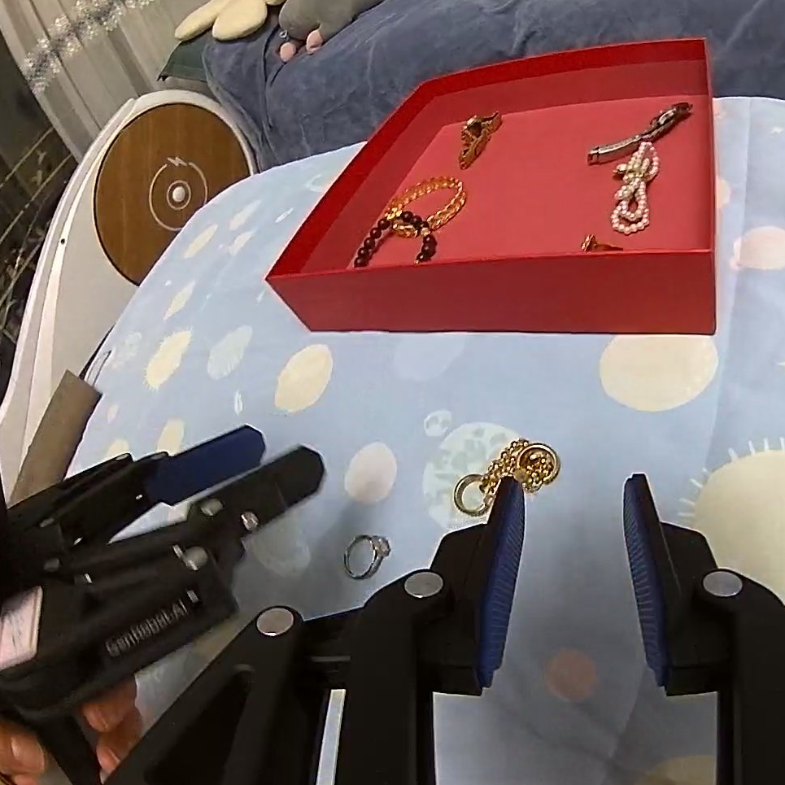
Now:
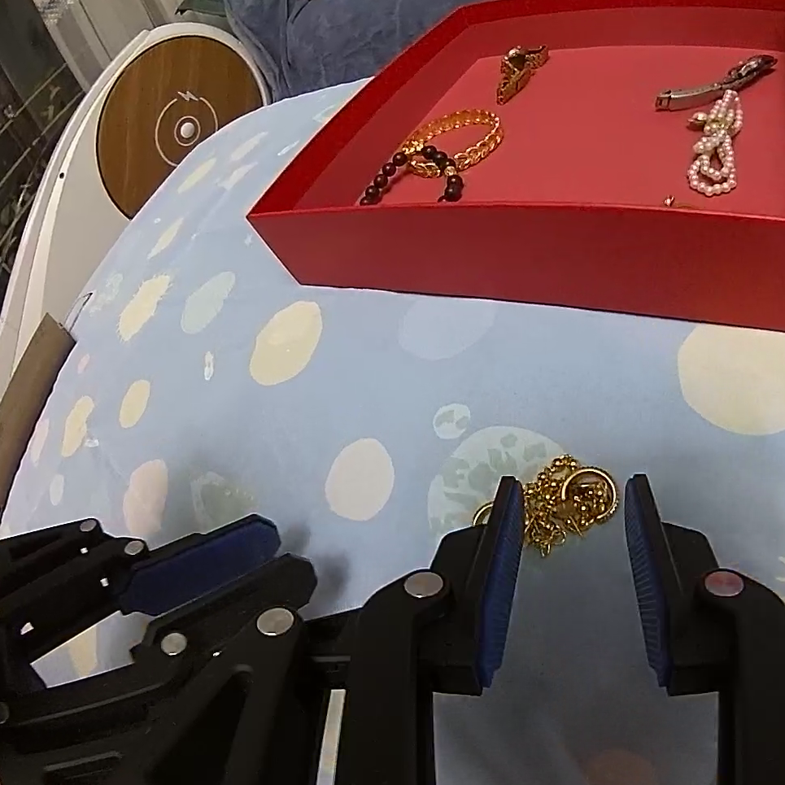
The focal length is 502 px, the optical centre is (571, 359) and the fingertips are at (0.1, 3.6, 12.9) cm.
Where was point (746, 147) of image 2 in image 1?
[659, 189]
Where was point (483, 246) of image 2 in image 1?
[451, 293]
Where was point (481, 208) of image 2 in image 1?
[450, 264]
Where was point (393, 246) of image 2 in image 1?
[383, 297]
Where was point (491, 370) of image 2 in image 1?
[464, 383]
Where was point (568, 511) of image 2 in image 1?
[523, 477]
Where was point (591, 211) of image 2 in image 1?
[536, 259]
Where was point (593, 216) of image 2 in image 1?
[537, 264]
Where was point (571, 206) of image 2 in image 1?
[520, 257]
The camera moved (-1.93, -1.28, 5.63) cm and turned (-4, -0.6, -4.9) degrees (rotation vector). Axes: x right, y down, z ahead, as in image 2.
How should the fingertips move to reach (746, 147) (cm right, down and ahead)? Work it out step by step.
Same point in image 1: (659, 189)
Lens distortion: too large to triangulate
Depth by eye ~ 21.5 cm
Right of the camera ~ 8.4 cm
Down from the camera ~ -10.1 cm
From the fingertips = (right, down, depth) - fingertips = (8.4, -10.1, 21.5) - (0.1, 3.6, 12.9) = (8.3, -13.7, 8.6) cm
Between the fingers? no
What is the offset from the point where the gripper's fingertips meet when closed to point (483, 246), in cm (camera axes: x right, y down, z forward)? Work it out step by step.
Same point in image 1: (451, 293)
Lens distortion: too large to triangulate
Depth by eye ~ 16.5 cm
Right of the camera = (x - centre x) * depth / focal length = (483 - 571) * 16.5 / 502 = -2.9 cm
Down from the camera = (y - centre y) * depth / focal length = (246 - 359) * 16.5 / 502 = -3.7 cm
From the fingertips = (right, down, depth) - fingertips = (-2.9, -3.7, 16.5) - (0.1, 3.6, 12.9) = (-3.0, -7.3, 3.6) cm
Between the fingers? no
